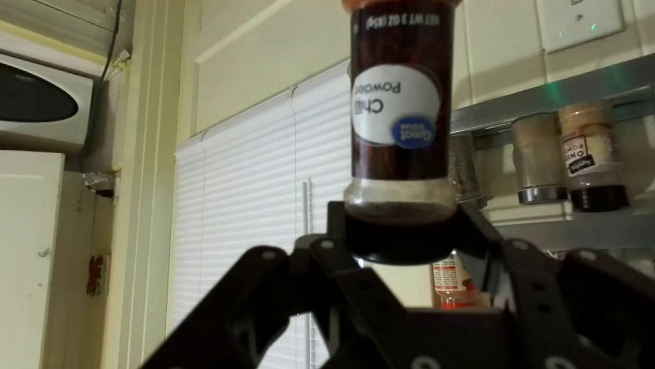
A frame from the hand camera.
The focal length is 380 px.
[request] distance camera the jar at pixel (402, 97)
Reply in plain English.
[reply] The range from the camera to the jar at pixel (402, 97) is 14 cm.
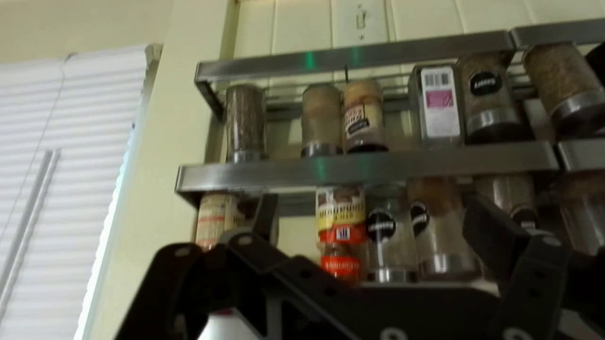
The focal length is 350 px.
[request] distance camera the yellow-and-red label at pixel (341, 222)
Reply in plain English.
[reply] The range from the camera to the yellow-and-red label at pixel (341, 222) is 28 cm.
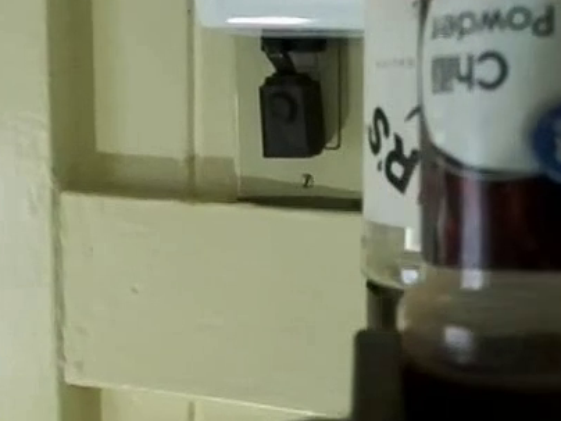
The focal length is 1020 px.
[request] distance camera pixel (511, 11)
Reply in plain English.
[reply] The range from the camera to pixel (511, 11) is 15 cm.
